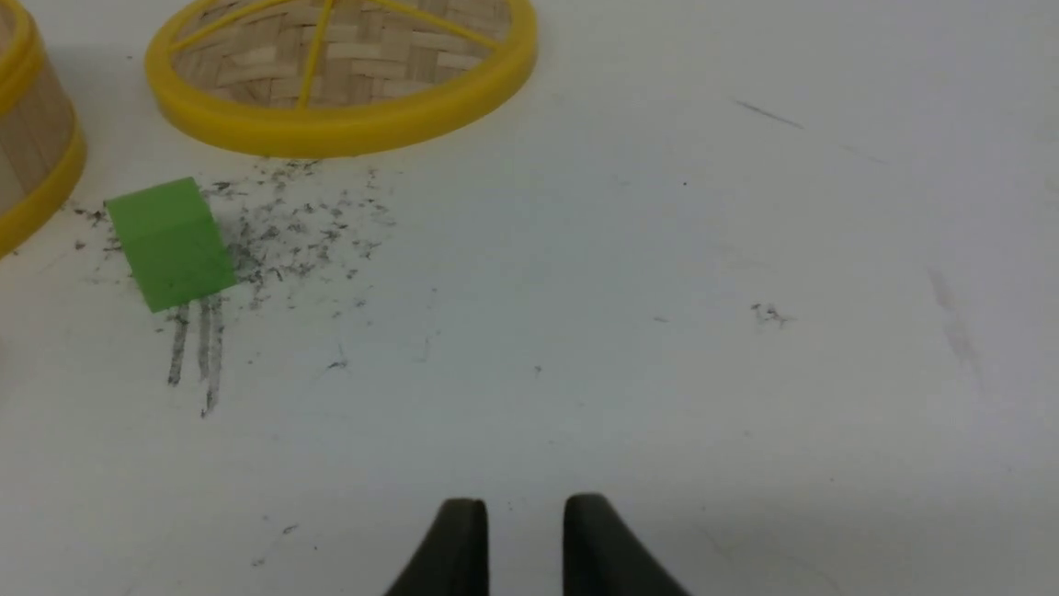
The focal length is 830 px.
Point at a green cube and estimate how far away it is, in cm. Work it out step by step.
Location: (162, 219)
Endpoints: (150, 187), (195, 299)
Size in pixels = sqrt((195 - 150)^2 + (299 - 187)^2) = 121 px
Real size ≈ 4.2 cm
Depth = focal length * real size / size in pixels = 830 * 4.2 / 121 = 28.8 cm
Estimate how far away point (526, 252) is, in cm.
31.3
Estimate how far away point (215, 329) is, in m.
0.297
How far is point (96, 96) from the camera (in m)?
0.432
